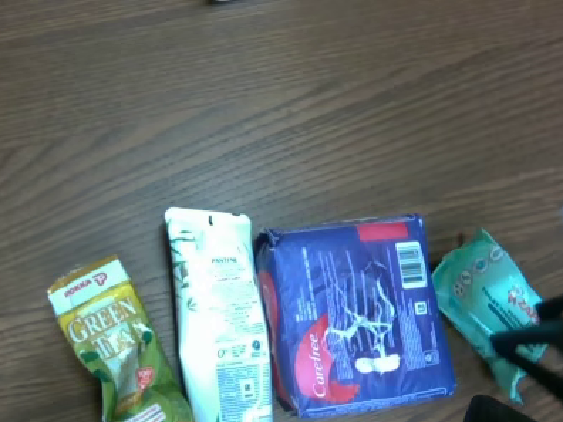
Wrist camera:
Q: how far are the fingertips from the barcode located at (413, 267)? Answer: About 265 mm.
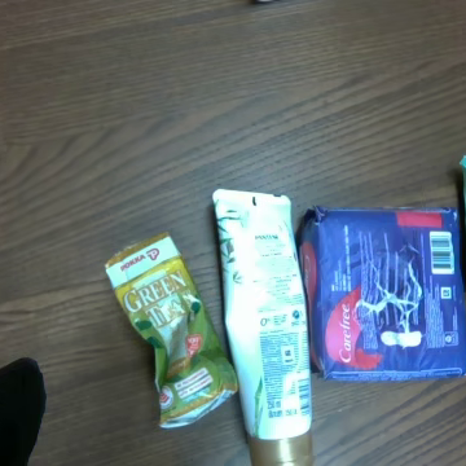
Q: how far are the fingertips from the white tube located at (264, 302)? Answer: About 224 mm.
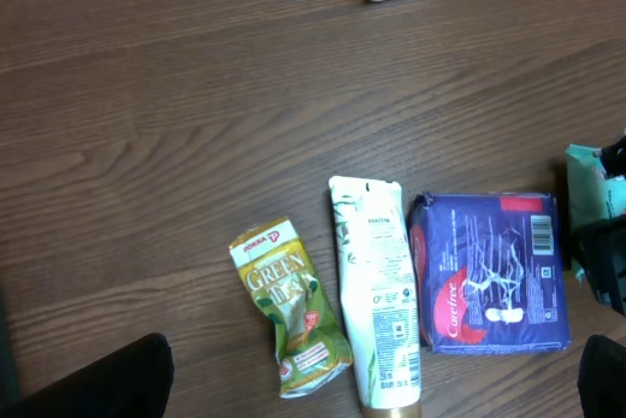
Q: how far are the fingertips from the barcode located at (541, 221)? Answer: About 268 mm.
